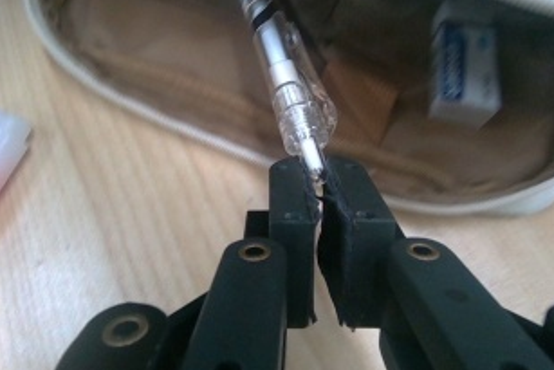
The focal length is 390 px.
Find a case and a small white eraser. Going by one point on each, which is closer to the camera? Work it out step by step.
Case: at (168, 76), depth ≈ 14.7 cm
Small white eraser: at (462, 62), depth ≈ 12.5 cm
Compare the depths: 12.5 < 14.7
Answer: small white eraser
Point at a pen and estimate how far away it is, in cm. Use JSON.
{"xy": [280, 58], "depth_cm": 10.6}
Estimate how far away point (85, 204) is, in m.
0.136
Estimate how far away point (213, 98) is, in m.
0.142
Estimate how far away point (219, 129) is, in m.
0.140
